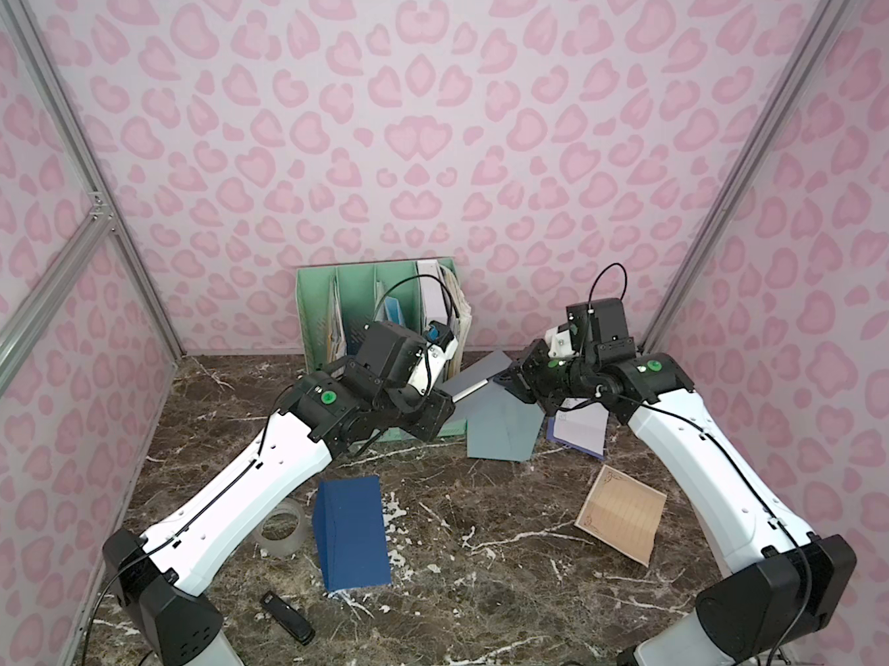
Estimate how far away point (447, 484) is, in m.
0.999
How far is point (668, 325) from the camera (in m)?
1.181
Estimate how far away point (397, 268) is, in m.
1.025
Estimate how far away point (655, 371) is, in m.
0.547
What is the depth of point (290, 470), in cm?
46.7
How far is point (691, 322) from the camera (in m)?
1.113
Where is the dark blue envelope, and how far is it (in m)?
(351, 540), 0.921 m
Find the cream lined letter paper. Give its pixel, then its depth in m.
(624, 512), 0.955 m
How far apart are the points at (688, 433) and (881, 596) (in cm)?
51.3
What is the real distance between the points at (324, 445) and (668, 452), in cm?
35.7
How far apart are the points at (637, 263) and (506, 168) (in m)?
0.389
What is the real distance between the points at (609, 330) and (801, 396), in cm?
49.9
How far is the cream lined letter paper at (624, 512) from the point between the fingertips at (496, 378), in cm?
41.5
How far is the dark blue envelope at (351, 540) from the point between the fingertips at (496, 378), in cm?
40.6
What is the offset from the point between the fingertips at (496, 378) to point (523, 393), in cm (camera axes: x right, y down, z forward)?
2.1, 2.3, -7.8
